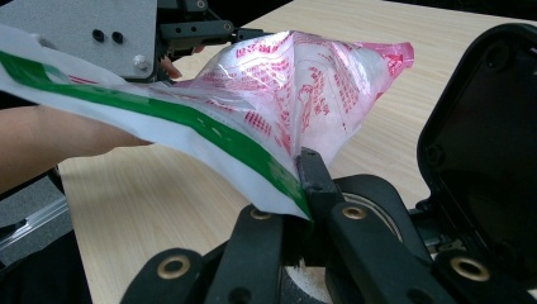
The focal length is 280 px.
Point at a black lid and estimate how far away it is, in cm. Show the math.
Location: (478, 138)
Opposite edges: (477, 39), (477, 247)
Size in pixels = 247 - 39 = 208 px
Actual size ~ 8.0 cm
Distance from the camera = focal length * actual size / size in pixels = 280 * 8.0 / 208 = 10.8 cm
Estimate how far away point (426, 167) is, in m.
0.138
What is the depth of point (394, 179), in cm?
24.5
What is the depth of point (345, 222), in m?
0.068
